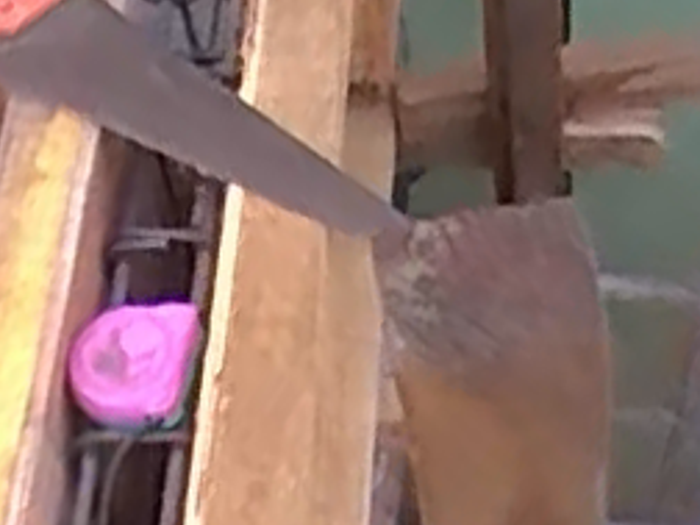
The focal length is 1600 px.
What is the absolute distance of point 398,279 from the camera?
50.2 cm

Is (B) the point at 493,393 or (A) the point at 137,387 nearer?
(B) the point at 493,393

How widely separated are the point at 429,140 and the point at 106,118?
1.581ft

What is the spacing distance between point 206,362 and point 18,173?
18.4 centimetres

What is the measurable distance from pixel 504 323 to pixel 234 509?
0.467 m

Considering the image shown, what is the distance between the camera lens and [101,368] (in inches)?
39.53

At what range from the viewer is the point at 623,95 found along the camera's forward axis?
147.9 centimetres

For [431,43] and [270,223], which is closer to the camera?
[270,223]

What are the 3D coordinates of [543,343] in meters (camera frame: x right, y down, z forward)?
(0.059, 0.025, 0.491)

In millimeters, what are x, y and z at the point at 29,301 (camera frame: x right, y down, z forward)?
(-196, 24, 1007)

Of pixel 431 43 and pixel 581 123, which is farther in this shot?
pixel 431 43

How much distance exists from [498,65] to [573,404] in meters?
0.885

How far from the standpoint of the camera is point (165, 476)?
3.381ft

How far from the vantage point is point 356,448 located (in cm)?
131.9

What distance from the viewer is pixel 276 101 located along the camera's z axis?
42.70 inches

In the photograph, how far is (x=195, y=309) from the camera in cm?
100.8

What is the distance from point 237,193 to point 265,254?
47mm

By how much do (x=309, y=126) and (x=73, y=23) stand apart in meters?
0.179

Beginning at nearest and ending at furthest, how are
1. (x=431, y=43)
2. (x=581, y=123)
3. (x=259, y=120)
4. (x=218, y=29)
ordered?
(x=259, y=120) → (x=218, y=29) → (x=581, y=123) → (x=431, y=43)

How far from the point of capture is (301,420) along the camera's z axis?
96.2cm

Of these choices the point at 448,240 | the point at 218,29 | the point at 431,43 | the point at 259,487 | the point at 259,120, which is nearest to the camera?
the point at 448,240

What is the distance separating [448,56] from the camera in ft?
6.423

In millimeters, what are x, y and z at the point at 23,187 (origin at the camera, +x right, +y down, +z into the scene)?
(-207, -48, 1044)
